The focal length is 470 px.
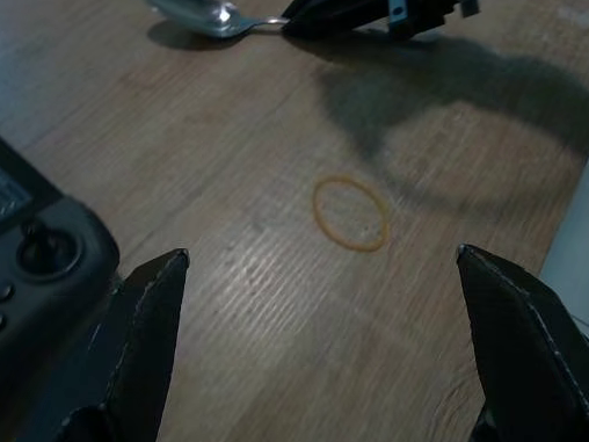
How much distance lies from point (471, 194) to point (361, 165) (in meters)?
0.059

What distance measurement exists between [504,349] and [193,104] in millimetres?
221

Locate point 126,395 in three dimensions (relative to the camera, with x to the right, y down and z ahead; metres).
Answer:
(-0.025, 0.025, 0.069)

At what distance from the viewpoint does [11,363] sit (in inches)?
6.20

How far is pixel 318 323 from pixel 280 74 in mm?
157

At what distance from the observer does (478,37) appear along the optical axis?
0.325 m

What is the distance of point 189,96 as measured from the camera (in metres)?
0.267

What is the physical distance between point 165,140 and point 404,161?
5.07 inches

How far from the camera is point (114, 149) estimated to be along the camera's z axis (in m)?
0.241

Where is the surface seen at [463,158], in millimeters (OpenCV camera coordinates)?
(92, -35, 260)

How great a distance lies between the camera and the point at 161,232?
0.716 ft

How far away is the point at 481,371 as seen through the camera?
9.3 cm

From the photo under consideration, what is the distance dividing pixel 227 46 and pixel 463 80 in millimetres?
151

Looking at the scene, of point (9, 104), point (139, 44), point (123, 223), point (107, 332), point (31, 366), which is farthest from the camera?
point (139, 44)

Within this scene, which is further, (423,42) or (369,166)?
(423,42)

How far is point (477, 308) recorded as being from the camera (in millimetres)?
99

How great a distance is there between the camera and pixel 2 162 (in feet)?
0.667

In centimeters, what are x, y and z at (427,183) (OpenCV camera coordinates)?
(6.9, -2.0, 24.8)

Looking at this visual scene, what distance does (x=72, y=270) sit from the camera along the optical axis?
0.173 m

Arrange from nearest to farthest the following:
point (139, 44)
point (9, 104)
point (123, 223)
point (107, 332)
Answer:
1. point (107, 332)
2. point (123, 223)
3. point (9, 104)
4. point (139, 44)

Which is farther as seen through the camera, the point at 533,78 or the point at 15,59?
the point at 533,78

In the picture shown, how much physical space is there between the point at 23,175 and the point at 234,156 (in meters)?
0.100
